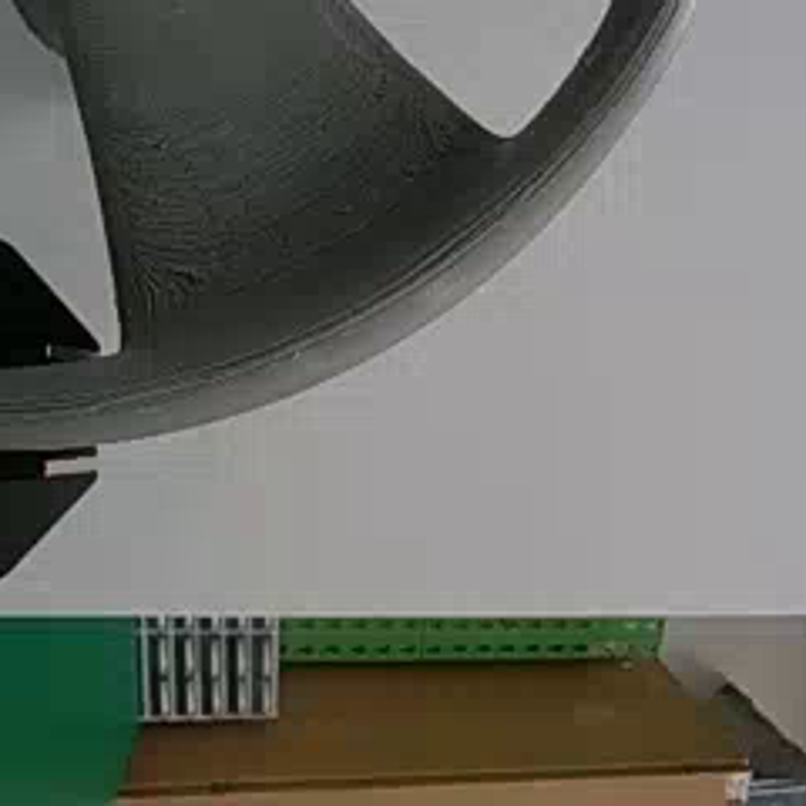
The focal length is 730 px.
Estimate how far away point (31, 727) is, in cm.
69.3
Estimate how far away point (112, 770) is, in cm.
102.5
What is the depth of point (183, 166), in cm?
13.8
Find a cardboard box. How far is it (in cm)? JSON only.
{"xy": [532, 733], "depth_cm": 124.2}
